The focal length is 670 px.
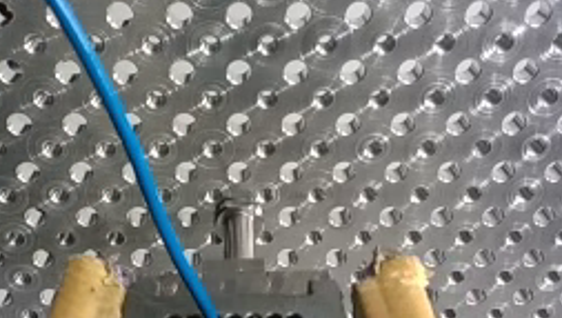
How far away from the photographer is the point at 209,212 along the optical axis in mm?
258

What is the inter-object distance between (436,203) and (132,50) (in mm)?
129

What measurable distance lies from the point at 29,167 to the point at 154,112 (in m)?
0.05

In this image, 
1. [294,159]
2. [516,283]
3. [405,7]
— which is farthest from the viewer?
[516,283]

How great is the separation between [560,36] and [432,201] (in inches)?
2.88

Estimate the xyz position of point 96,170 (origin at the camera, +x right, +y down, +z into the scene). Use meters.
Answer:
(-0.069, 0.004, 0.246)

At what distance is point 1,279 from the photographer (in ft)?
0.87

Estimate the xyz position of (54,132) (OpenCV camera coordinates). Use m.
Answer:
(-0.082, -0.010, 0.238)

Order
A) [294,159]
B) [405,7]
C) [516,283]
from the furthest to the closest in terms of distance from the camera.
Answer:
[516,283] → [294,159] → [405,7]

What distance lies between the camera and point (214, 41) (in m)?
0.23

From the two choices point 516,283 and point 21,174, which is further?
point 516,283

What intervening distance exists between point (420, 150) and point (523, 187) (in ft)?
0.14

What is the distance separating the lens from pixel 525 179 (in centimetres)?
26.1

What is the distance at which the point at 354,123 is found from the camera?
246 millimetres

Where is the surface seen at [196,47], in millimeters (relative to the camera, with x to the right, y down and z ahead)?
(-29, -38, 228)

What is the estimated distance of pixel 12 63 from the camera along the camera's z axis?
227mm

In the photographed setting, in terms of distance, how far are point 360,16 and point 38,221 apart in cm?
14.4

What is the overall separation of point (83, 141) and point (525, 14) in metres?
0.16

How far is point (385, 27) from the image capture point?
0.23 metres

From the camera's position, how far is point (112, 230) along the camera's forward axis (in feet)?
0.85

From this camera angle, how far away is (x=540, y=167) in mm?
259

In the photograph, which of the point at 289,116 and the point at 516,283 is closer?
the point at 289,116

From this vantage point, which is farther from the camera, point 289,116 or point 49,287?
point 49,287
